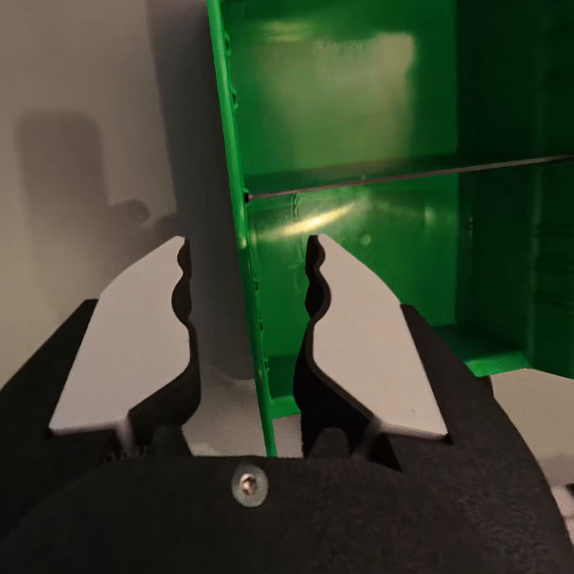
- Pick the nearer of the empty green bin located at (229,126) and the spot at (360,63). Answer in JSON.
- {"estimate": "empty green bin located at (229,126)"}
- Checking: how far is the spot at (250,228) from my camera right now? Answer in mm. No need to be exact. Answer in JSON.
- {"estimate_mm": 234}
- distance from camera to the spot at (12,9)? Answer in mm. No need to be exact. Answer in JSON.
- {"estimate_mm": 165}
